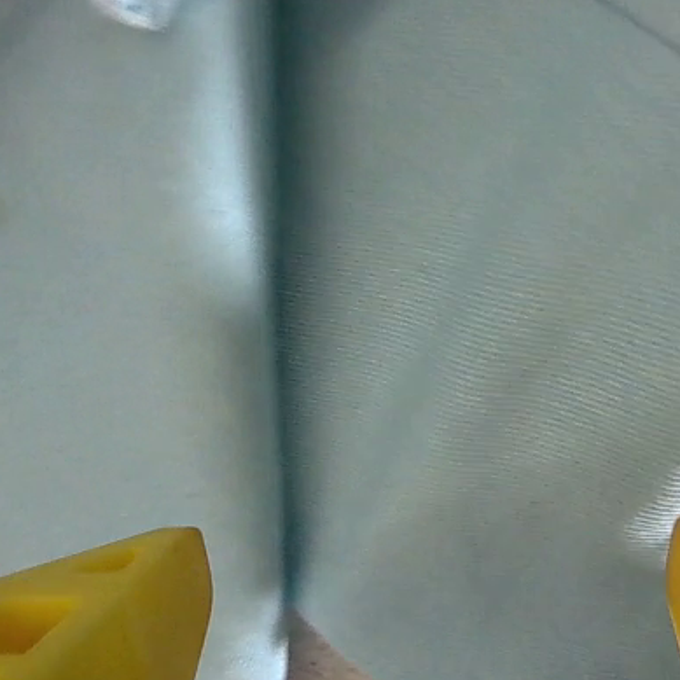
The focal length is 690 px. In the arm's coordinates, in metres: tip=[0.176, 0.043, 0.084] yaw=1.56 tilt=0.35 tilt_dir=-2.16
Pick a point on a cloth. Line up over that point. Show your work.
Cloth: at (568, 317)
Going straight down, the gripper lands at: (522, 379)
Error right in the image ≈ 0.010 m
Error up in the image ≈ 0.015 m
Image right, in the arm's axes = (cos(yaw), sin(yaw)) = (cos(1.56), sin(1.56)) = (0.011, 1.000)
Image up, in the arm's axes = (-sin(yaw), cos(yaw)) = (-1.000, 0.011)
Move = error right × image right + error up × image up = 0.010 × (0.011, 1.000) + 0.015 × (-1.000, 0.011) = (-0.015, 0.010) m
Goal = tip + move = (0.176, 0.043) + (-0.015, 0.010) = (0.161, 0.053) m
Distance to move = √((-0.015)² + 0.010²) = 0.018 m
Lined up before the move (within 0.02 m)? 0.018 < 0.02, so yes
